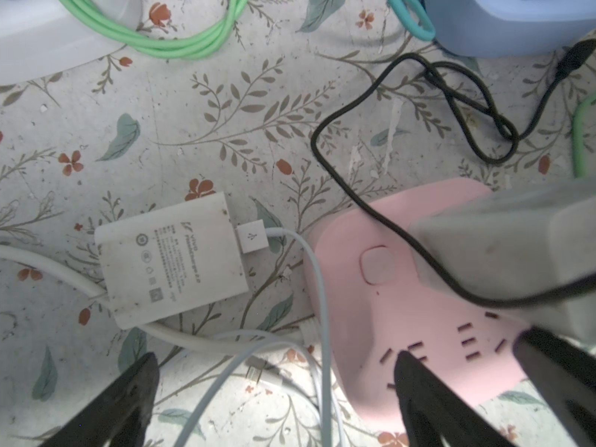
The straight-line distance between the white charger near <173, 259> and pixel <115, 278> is 2.6 cm.
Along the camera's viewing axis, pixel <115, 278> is 10.2 cm out.
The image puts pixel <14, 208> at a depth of 11.6 cm.
